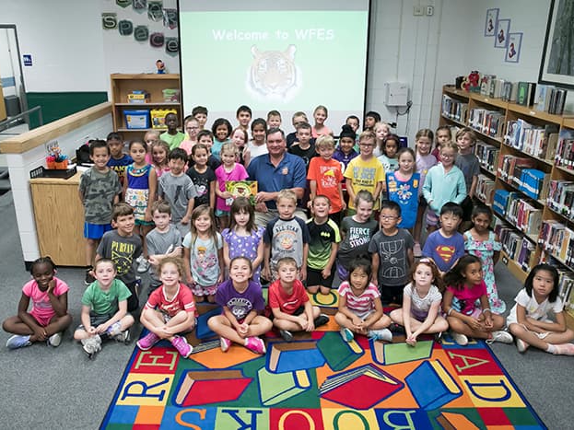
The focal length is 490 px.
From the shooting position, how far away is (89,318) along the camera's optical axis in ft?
11.7

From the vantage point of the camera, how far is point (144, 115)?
740cm

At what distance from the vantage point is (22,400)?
2951 millimetres

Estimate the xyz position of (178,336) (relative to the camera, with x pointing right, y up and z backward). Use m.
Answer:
(-0.77, -0.86, -3.49)

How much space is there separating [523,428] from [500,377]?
46 centimetres

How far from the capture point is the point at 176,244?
3.99m

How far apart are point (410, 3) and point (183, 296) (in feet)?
18.7

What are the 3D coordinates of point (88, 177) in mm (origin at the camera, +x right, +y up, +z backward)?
(-1718, 328, -4271)

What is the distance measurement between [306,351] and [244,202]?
1247 mm

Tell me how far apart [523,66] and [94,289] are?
4.98 meters

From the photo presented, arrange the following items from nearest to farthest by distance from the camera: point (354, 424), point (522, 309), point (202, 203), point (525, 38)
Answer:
point (354, 424) → point (522, 309) → point (202, 203) → point (525, 38)

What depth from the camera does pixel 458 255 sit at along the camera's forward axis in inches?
153

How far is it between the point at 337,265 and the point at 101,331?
1978 mm

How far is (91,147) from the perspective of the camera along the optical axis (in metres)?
4.22

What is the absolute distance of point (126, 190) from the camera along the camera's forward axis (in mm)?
4440

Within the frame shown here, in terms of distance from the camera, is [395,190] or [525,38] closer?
[395,190]

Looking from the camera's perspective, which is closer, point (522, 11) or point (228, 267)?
point (228, 267)

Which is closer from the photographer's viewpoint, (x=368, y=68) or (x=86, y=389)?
(x=86, y=389)

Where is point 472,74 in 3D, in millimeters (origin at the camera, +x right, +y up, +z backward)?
(2410, 1834, -6346)

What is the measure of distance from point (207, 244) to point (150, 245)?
478 mm

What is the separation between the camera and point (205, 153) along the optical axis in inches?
170

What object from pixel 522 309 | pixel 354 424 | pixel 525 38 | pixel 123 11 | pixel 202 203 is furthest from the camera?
pixel 123 11

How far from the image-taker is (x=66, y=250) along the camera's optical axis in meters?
4.62
